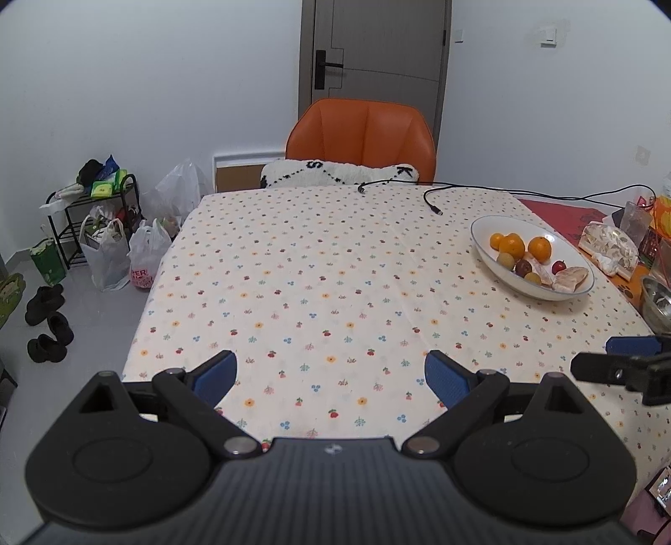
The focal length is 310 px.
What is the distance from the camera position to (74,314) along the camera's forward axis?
1.241 metres

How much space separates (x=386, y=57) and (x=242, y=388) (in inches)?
71.97

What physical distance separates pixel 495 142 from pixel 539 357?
1.358 m

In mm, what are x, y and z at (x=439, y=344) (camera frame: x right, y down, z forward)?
(101, 61, 282)

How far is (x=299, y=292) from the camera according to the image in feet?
1.104

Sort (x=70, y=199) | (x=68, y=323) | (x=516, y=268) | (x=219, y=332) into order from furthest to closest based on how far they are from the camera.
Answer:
(x=70, y=199) > (x=68, y=323) > (x=516, y=268) > (x=219, y=332)

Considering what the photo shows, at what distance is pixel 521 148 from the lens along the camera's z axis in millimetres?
1091

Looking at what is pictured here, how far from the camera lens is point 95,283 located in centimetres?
137.9

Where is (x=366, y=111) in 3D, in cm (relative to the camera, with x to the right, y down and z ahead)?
(10.9, -55.7, 92.2)

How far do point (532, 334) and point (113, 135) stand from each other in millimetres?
2038

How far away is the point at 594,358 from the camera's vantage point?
148mm

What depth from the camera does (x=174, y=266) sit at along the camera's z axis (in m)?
0.364

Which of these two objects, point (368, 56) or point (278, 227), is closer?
point (278, 227)

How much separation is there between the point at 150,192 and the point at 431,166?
1.357 metres

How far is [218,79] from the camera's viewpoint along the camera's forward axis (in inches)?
52.57

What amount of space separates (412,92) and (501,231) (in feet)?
5.044

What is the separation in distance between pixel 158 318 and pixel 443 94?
1.939 m

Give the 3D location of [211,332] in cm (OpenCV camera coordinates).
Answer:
(-11.7, 5.0, 28.1)

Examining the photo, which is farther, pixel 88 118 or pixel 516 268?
pixel 88 118

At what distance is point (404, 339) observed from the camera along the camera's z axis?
0.941ft

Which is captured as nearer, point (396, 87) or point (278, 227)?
point (278, 227)

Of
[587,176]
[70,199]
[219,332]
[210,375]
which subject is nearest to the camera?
[210,375]

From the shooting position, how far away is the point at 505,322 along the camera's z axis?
30.9 centimetres
